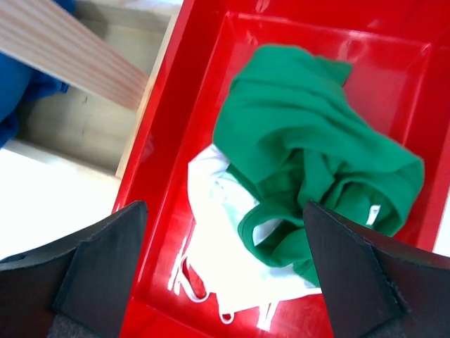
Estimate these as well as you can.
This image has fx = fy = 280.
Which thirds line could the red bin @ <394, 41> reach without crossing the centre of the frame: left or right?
Right.

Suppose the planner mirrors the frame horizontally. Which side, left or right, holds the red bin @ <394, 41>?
Left.

